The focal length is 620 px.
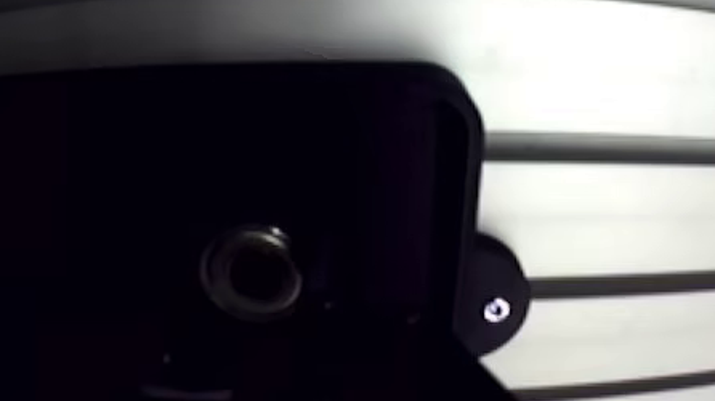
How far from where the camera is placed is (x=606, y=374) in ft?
0.70

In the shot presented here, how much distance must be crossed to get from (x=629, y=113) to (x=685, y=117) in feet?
0.07

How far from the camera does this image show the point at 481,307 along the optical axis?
0.608 feet

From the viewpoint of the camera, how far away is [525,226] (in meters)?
0.19

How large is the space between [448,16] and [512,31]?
0.02 metres

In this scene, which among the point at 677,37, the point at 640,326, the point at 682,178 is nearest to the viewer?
the point at 677,37

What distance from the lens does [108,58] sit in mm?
164

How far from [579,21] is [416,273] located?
0.09m

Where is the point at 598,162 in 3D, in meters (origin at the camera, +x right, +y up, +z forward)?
(0.074, 0.011, 0.178)

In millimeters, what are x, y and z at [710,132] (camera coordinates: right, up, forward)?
(112, 21, 171)

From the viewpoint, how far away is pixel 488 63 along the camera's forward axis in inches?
6.46

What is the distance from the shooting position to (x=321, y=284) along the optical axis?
0.18 meters

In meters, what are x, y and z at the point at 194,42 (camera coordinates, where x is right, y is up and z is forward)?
(-0.045, 0.044, 0.162)

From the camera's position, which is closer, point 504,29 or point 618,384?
point 504,29

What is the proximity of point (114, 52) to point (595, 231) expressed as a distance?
15.7cm

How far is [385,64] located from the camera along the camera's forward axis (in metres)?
0.16

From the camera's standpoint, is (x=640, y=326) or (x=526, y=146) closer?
(x=526, y=146)

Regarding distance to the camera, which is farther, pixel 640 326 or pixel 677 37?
pixel 640 326

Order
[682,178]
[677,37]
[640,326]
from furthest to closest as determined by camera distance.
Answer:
[640,326] → [682,178] → [677,37]

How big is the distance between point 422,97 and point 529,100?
0.121 feet

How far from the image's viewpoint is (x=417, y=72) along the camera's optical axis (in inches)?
6.14

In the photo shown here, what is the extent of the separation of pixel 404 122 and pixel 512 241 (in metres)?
0.06

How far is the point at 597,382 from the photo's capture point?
0.22 meters
